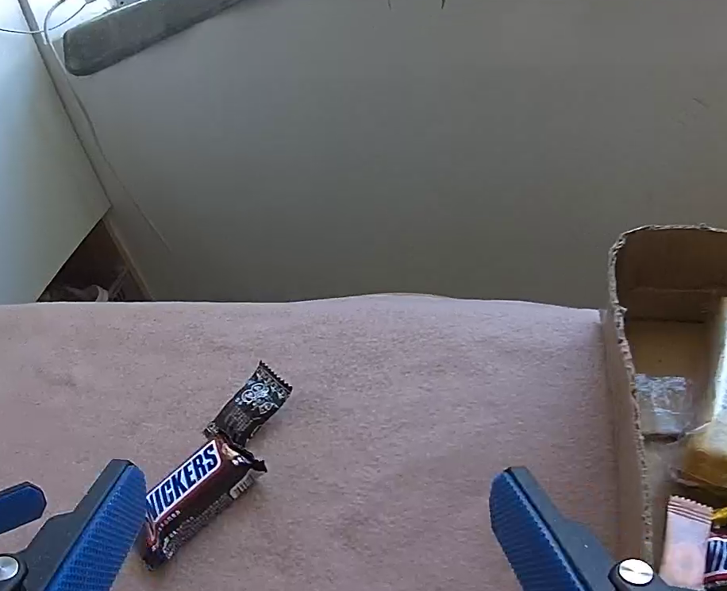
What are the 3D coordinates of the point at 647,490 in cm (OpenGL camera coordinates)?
(9.3, -5.9, -12.9)

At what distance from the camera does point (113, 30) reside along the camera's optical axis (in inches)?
21.46

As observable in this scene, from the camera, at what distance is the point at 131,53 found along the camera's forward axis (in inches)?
22.27

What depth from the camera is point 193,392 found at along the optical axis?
26.9 cm

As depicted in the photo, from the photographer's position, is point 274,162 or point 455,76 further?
point 274,162

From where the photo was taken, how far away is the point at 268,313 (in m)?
0.31

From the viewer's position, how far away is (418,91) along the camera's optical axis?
22.18 inches

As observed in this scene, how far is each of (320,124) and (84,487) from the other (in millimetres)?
515

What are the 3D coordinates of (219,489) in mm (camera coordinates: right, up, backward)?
(-66, -89, -207)

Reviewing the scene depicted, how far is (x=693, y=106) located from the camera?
0.49 metres

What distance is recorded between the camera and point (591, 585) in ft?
0.22

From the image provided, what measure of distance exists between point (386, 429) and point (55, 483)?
19.7 centimetres

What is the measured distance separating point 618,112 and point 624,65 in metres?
0.06

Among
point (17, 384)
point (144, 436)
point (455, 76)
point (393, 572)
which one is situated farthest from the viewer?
point (455, 76)

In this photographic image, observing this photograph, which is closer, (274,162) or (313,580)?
(313,580)

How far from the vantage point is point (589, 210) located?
629 mm

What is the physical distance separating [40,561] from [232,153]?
65.5cm

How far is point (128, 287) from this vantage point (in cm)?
85.5

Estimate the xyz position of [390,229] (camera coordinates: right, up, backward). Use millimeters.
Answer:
(39, 95, -705)

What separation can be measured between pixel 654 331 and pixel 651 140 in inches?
16.97

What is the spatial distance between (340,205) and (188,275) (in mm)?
320

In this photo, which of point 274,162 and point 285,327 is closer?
point 285,327

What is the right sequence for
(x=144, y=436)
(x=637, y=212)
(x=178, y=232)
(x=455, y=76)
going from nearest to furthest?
(x=144, y=436), (x=455, y=76), (x=637, y=212), (x=178, y=232)
